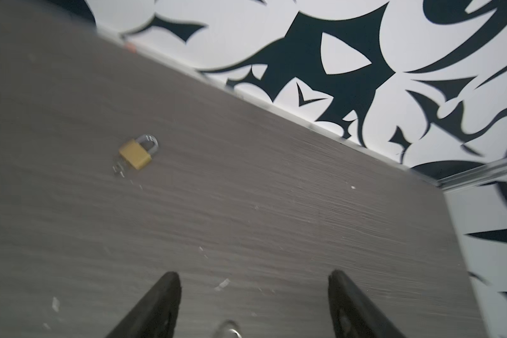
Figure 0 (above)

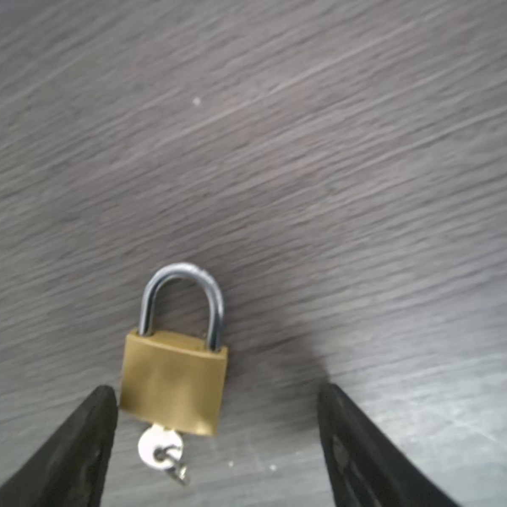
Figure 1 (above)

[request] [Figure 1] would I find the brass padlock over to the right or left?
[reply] left
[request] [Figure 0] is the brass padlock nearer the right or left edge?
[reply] left
